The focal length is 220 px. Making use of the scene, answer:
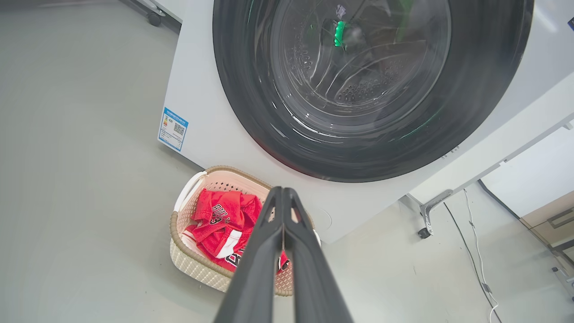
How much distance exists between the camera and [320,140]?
0.423 meters

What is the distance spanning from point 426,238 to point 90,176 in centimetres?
123.1

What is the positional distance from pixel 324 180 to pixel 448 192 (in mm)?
881

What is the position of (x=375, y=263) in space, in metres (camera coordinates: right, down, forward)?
(0.290, 0.341, 0.718)

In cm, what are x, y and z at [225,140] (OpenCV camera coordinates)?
(-13.6, -4.3, 49.8)

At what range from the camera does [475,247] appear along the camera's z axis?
1270 mm

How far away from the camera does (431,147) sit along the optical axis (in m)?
0.360

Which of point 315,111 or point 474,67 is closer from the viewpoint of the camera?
point 474,67

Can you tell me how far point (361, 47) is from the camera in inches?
14.64

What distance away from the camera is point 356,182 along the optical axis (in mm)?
432

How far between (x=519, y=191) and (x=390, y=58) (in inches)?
132.68

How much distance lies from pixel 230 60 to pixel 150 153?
1.084 feet

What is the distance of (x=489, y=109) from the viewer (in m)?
0.301

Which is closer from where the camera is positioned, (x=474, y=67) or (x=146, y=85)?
(x=474, y=67)

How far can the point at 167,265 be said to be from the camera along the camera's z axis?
0.405 meters

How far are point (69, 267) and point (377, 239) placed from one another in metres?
0.837

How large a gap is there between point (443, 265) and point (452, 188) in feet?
1.122

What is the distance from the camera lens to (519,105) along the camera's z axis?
31.9 centimetres

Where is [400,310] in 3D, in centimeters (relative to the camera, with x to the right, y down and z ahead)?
(33.8, 44.6, 64.2)

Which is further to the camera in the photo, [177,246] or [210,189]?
[210,189]

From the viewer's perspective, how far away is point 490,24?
0.268 m

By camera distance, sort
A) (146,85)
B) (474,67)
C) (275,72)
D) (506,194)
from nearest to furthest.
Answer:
1. (474,67)
2. (275,72)
3. (146,85)
4. (506,194)

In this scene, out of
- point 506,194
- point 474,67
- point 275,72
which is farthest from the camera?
point 506,194
